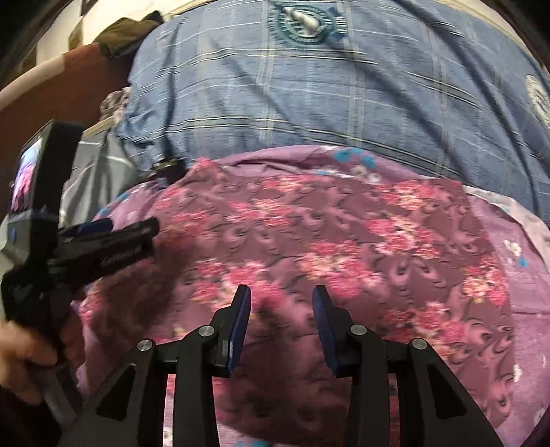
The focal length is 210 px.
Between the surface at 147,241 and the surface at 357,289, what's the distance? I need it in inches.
6.9
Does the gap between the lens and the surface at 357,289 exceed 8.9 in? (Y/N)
N
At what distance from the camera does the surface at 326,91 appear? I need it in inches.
11.1
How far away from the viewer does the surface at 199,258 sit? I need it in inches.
7.1
